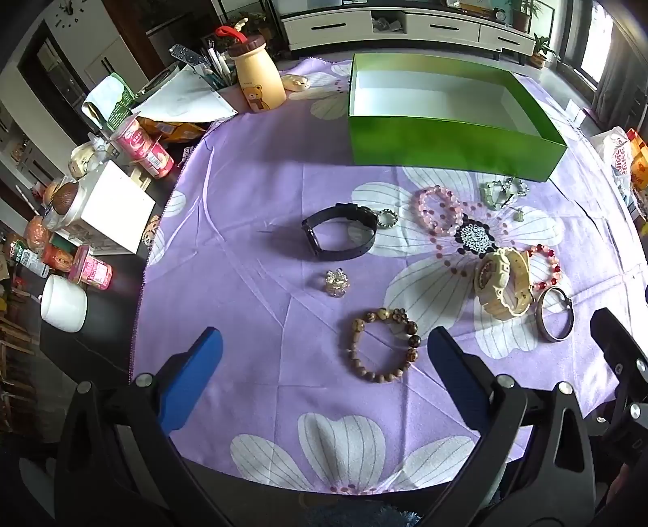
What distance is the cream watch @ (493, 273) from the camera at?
About 6.8 inches.
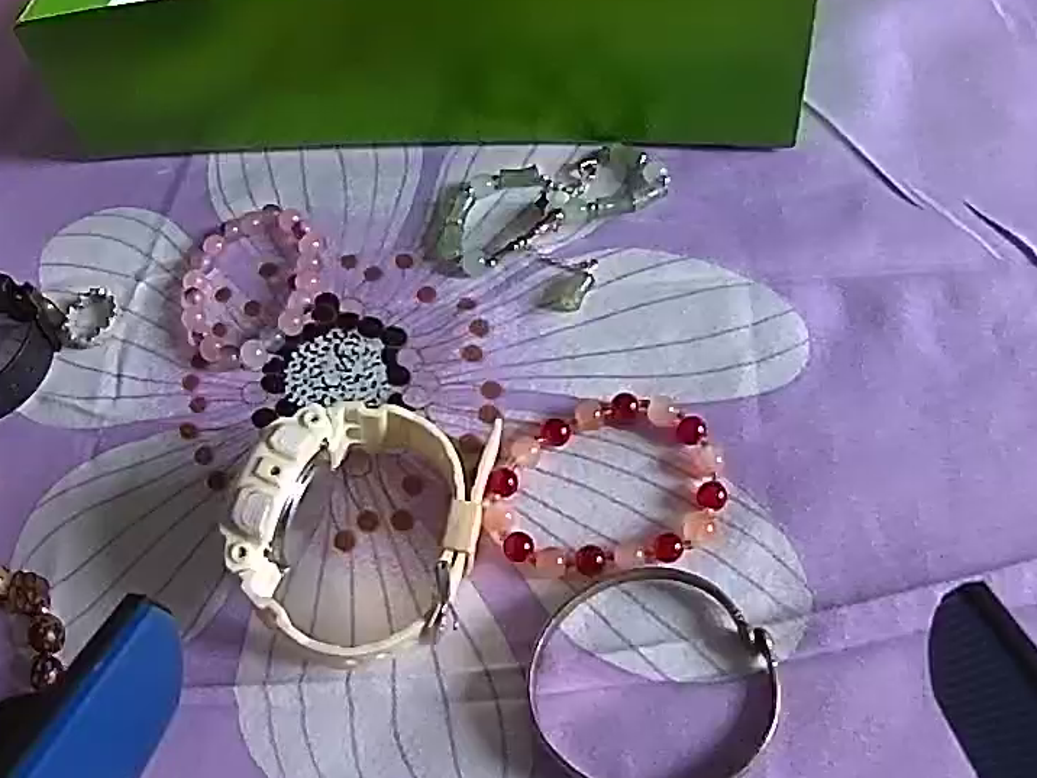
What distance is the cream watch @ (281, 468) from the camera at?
About 7.9 inches.
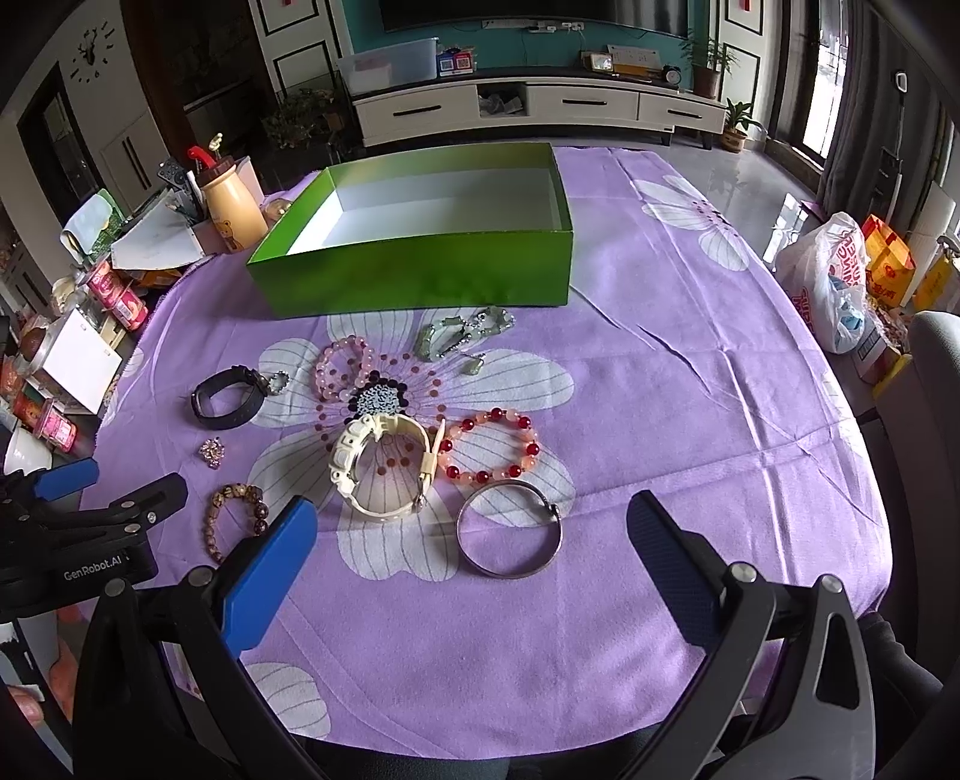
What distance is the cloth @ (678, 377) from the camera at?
About 9.7 inches.
